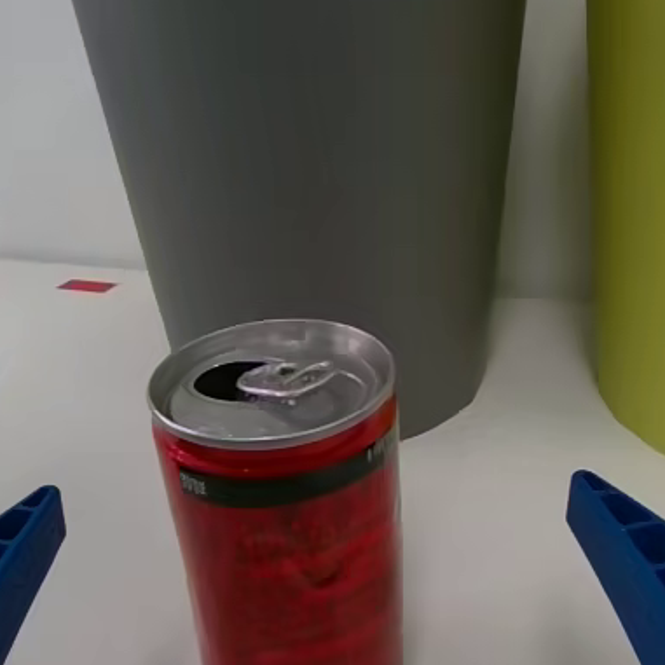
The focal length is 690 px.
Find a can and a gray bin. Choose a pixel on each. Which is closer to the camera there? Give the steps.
Can: at (287, 554), depth ≈ 13.3 cm
Gray bin: at (294, 89), depth ≈ 22.5 cm
Compare the depths: 13.3 < 22.5
Closer: can
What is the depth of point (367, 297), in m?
0.27
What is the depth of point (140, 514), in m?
0.27
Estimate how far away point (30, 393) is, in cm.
36.9
